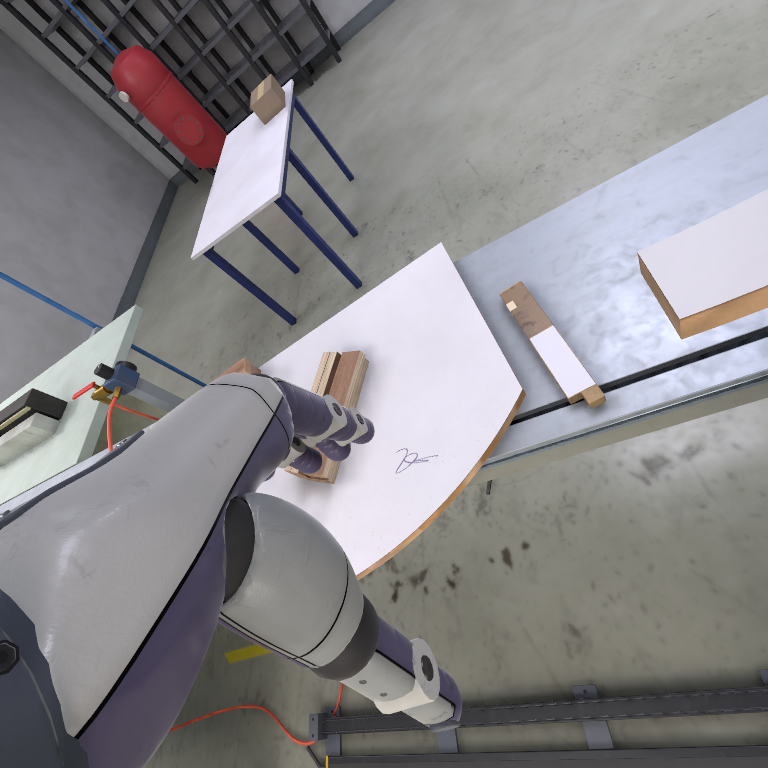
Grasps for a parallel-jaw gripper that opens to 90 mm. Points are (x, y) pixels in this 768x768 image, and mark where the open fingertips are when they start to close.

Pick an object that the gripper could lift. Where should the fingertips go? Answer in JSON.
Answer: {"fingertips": [[528, 353], [566, 331]]}

